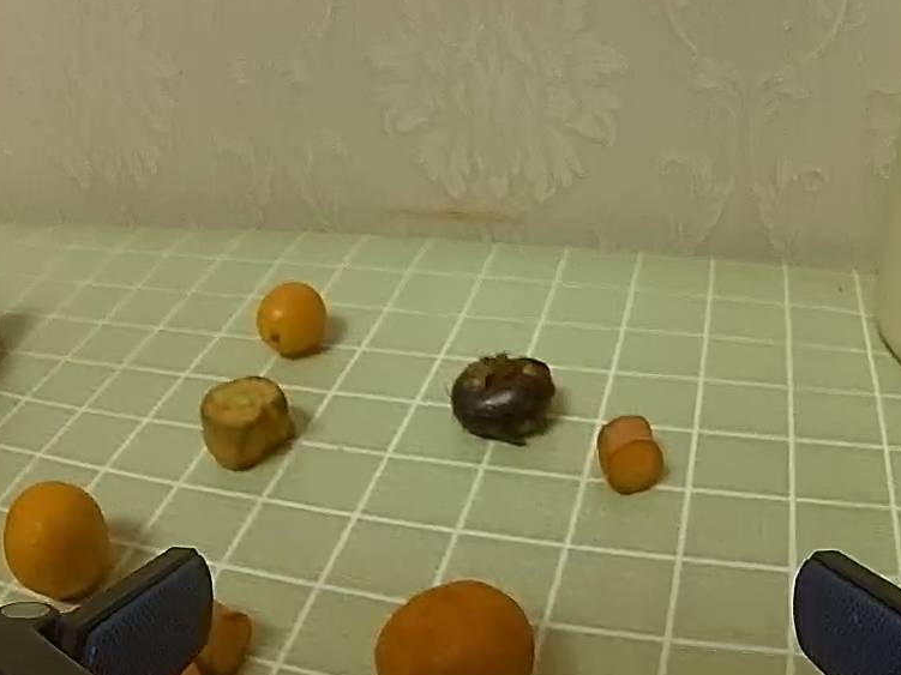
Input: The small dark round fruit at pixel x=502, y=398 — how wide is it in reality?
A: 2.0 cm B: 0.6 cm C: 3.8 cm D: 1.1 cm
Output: C
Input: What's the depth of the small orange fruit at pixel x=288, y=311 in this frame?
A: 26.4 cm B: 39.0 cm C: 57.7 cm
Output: B
